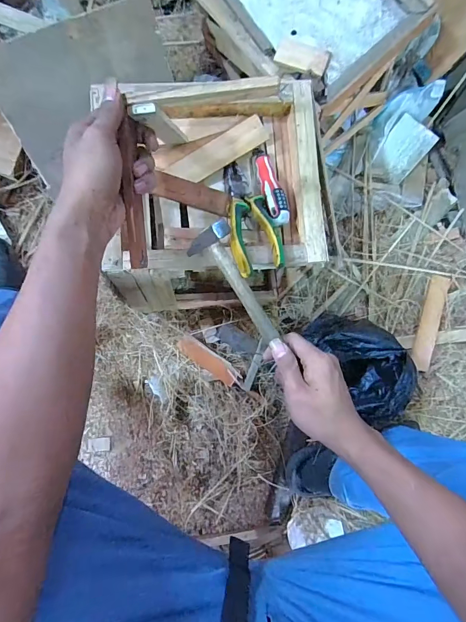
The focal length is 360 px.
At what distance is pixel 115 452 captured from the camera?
686 mm

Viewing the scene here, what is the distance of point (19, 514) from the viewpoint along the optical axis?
0.221 meters

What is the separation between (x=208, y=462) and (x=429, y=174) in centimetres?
78.9

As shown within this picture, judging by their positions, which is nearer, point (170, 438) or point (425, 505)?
point (425, 505)

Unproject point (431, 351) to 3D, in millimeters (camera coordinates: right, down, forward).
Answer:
(398, 82, 729)

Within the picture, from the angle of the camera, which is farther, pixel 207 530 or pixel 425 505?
pixel 207 530

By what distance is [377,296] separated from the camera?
736 millimetres

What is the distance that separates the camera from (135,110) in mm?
345

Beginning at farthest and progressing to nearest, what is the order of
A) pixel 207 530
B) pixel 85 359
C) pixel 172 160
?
1. pixel 207 530
2. pixel 172 160
3. pixel 85 359

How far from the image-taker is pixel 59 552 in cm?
30.1

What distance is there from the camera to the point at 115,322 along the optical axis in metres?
0.692

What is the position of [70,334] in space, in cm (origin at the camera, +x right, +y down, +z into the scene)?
(-12.9, 1.9, 28.6)

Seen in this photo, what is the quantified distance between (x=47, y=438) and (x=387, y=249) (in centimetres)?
69.3

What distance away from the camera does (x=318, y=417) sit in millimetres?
362

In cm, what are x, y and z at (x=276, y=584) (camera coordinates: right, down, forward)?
(4.6, 28.7, 37.4)

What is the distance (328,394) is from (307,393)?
2.1 cm

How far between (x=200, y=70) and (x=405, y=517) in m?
0.894

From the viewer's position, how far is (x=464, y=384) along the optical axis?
0.724 m

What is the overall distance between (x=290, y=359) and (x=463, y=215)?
0.634m

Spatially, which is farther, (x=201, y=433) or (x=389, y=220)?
(x=389, y=220)

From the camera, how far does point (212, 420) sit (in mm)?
684

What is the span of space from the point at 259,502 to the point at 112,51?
2.699 feet

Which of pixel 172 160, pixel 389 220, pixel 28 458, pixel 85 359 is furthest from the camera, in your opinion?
pixel 389 220
